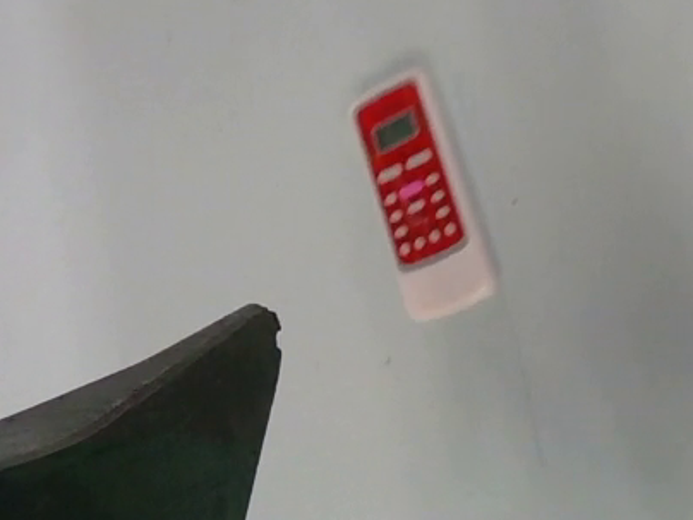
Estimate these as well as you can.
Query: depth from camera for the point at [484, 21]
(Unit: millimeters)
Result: That's 393 mm.
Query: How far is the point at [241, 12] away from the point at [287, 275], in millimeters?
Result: I get 177 mm.
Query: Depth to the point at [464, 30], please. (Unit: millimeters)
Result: That's 400 mm.
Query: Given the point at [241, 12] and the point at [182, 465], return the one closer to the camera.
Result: Pretty sure it's the point at [182, 465].
